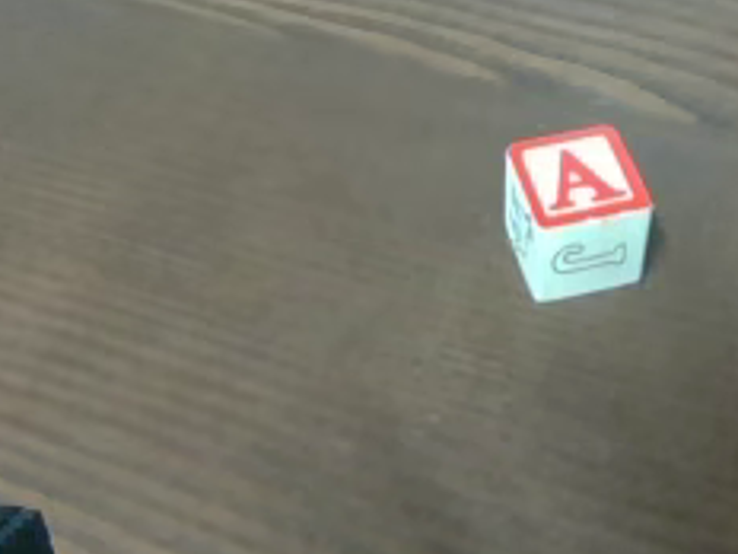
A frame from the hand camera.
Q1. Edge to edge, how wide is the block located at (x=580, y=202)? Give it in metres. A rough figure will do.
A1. 0.04 m

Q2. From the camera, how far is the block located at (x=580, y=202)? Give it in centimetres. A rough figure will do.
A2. 25 cm

